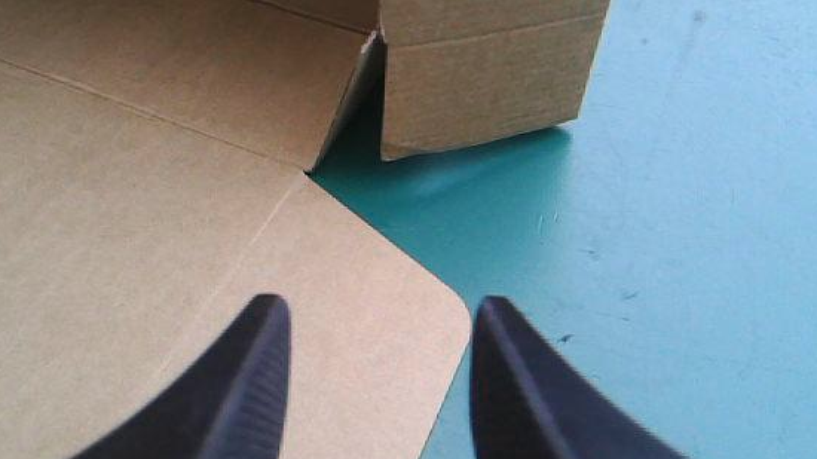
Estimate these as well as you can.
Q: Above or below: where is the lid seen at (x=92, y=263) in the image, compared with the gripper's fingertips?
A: Above.
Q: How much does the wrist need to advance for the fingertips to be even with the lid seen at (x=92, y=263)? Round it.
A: 16 centimeters.
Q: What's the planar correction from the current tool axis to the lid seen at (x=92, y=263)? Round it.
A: Left 12 centimeters and down 8 centimeters.
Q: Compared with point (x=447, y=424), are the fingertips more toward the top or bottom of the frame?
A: Top.
